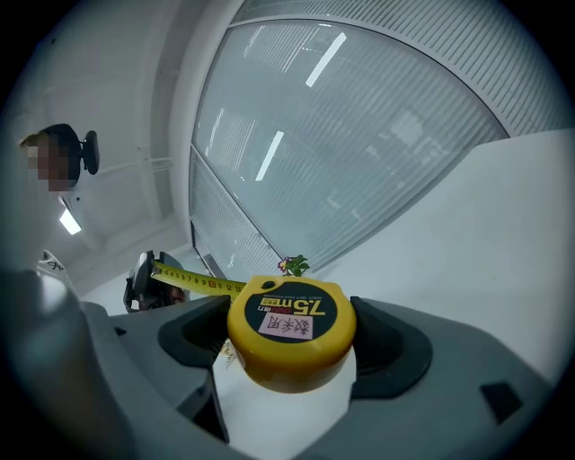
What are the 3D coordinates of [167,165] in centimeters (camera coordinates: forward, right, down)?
(168.0, -197.9, -105.7)

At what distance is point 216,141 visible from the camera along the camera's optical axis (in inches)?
31.51

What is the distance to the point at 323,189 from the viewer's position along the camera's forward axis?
0.51m

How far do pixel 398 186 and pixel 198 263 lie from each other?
9.236 ft

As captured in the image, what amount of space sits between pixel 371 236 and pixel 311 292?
43.0 centimetres

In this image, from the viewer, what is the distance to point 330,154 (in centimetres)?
44.3

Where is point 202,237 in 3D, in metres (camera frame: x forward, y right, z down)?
(1.670, -1.156, 0.104)

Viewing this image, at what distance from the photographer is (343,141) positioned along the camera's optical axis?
397 millimetres

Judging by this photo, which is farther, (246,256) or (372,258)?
(246,256)

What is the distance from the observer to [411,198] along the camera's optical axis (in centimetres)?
33.2

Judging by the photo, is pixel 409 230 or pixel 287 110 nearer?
pixel 409 230

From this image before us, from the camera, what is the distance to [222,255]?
140.0 cm

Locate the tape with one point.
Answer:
(193, 281)

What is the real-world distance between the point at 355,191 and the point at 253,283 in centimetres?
46.3

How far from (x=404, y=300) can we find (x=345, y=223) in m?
0.40

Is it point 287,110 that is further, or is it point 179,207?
point 179,207

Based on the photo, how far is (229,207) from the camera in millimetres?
959

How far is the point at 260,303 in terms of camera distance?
8.8cm
